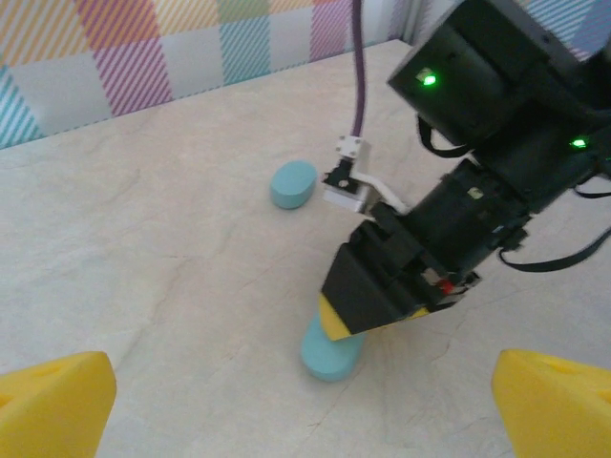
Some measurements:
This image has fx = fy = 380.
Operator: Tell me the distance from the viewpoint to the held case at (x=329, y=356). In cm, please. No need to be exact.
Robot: 27
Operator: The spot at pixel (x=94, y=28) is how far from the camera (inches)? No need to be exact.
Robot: 17
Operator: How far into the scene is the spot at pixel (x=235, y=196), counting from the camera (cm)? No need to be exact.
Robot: 41
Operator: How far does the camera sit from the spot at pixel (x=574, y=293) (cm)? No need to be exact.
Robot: 36
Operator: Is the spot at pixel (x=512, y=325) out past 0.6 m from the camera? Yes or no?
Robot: No.
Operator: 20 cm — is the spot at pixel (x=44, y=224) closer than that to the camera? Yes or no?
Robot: No.
